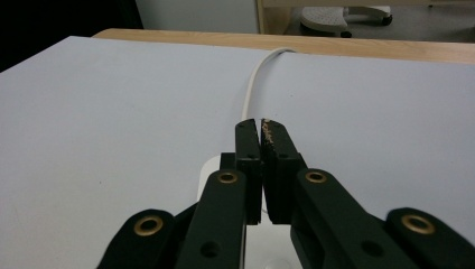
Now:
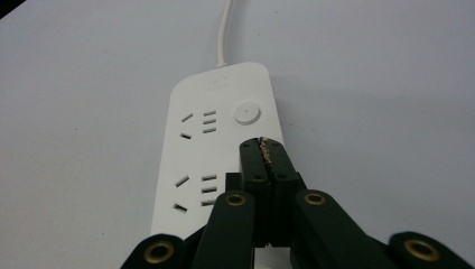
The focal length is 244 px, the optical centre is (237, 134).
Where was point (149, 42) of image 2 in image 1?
[174, 107]
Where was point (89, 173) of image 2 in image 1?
[109, 234]
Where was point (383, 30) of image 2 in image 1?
[384, 129]
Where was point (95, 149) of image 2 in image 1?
[117, 210]
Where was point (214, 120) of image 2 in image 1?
hidden
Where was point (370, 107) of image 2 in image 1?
[375, 201]
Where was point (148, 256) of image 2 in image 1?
on the gripper
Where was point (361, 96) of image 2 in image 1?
[367, 190]
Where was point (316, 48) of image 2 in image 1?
[326, 138]
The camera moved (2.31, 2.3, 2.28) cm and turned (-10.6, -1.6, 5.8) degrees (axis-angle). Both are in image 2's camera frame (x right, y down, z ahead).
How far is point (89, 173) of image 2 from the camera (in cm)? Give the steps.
Same point in image 1: (109, 234)
Lens distortion: small
With the camera's turn undone = (109, 234) rotated by (10.6, 1.6, -5.8) degrees = (133, 195)
Disparity in x = 133 - 89 = 44 px
Pixels from centre = 133 - 237 = -104 px
Depth = (focal length · move right - pixels from centre · move ahead) / disparity = (244 · 2.31 - (-104) · 2.28) / 44 = (563.64 - (-237.12)) / 44 = 800.76 / 44 = 18.2 cm
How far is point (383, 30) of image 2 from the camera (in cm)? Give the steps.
Same point in image 1: (384, 129)
Lens distortion: small
With the camera's turn undone = (384, 129) rotated by (10.6, 1.6, -5.8) degrees = (394, 67)
Disparity in y = 67 - 30 = 37 px
Pixels from centre = 67 - 134 = -67 px
Depth = (focal length · move down - pixels from centre · move ahead) / disparity = (244 · 2.3 - (-67) · 2.28) / 37 = (561.2 - (-152.76)) / 37 = 713.96 / 37 = 19.3 cm
